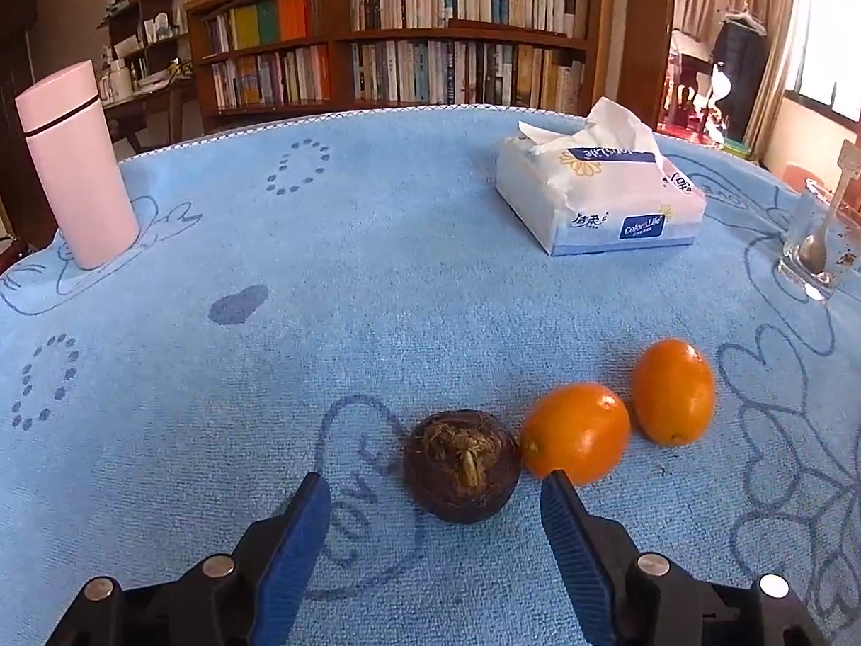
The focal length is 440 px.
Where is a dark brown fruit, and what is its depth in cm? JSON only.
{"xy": [461, 457], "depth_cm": 13.4}
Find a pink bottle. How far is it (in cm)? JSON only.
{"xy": [87, 218], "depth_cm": 23.3}
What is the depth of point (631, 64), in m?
0.944
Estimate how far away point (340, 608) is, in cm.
12.2
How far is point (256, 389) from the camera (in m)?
0.177
